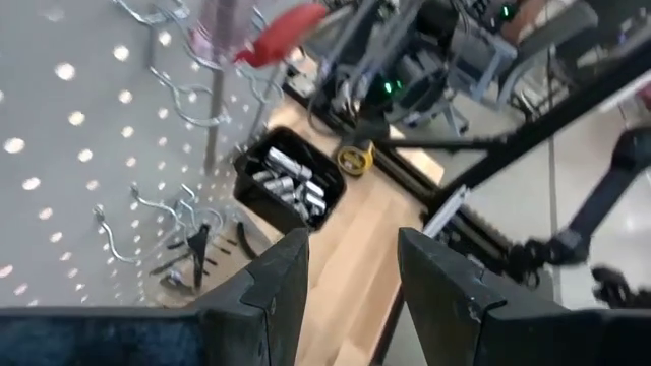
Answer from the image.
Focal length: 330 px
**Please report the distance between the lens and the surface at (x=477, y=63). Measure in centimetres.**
Roughly 205.3 centimetres.

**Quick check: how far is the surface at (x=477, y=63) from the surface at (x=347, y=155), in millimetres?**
Roughly 1789 millimetres.

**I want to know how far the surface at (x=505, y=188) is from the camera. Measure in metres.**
Roughly 2.580 metres.

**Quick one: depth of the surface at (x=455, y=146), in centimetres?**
Roughly 66.2 centimetres.

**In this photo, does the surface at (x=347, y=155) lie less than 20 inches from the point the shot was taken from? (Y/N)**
N.

